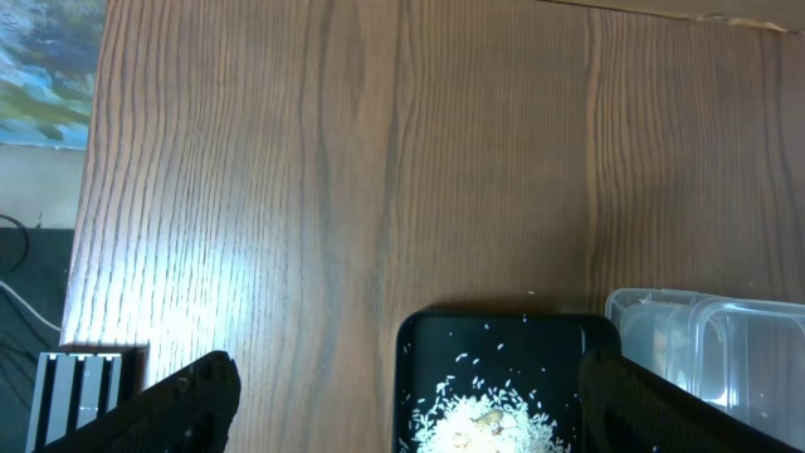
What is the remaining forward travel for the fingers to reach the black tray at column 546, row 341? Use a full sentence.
The axial distance from the jaws to the black tray at column 546, row 341 is 21.7 cm.

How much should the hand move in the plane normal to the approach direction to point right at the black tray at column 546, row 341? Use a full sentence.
Move the gripper 12.9 cm to the right and 18.4 cm down.

